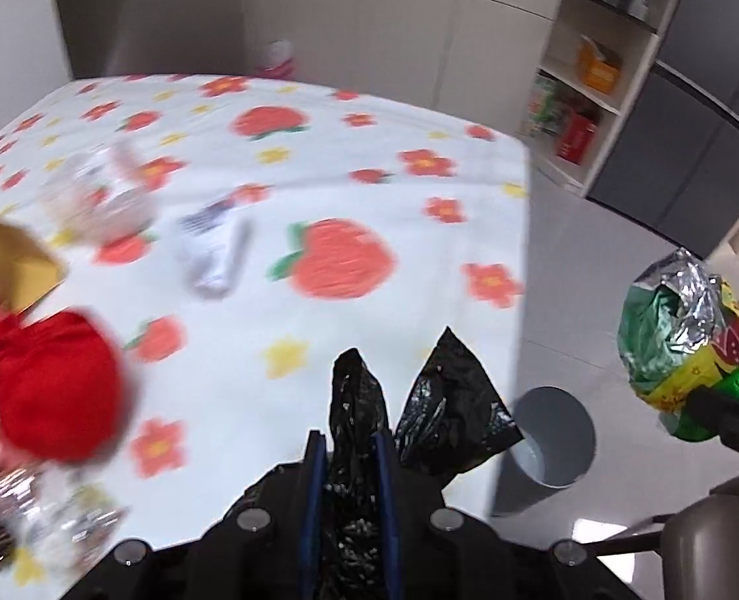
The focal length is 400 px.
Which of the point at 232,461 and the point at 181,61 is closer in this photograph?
the point at 232,461

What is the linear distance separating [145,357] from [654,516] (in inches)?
52.06

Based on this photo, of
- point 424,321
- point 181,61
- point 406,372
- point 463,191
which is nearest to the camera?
point 406,372

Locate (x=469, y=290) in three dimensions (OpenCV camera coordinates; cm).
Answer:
(6.9, -0.7, 27.4)

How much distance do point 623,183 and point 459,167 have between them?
170.5 centimetres

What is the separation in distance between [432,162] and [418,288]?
16.3 cm

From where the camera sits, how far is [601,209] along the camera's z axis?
1.71m

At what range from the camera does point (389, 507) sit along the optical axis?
75mm

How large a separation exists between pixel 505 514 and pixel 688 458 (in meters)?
0.79

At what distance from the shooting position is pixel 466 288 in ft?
0.91

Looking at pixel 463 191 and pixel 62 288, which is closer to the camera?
pixel 62 288

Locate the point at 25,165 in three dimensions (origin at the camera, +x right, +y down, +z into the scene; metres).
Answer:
(-0.414, -0.182, 0.338)

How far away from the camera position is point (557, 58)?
1679mm

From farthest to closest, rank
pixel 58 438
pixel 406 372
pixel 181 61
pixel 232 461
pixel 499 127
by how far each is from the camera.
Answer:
pixel 499 127 → pixel 181 61 → pixel 406 372 → pixel 232 461 → pixel 58 438

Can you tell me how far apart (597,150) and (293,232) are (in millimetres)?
1813

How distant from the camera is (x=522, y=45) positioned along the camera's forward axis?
4.823 ft

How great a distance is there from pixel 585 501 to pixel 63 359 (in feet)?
3.77

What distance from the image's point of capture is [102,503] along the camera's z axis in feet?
0.51

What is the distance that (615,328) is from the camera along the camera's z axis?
1.25m

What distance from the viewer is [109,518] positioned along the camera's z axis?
0.505 ft

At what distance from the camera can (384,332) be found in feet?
0.81

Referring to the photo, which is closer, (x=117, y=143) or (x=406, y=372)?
(x=406, y=372)

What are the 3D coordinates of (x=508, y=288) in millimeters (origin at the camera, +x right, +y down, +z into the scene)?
(101, -10, 281)
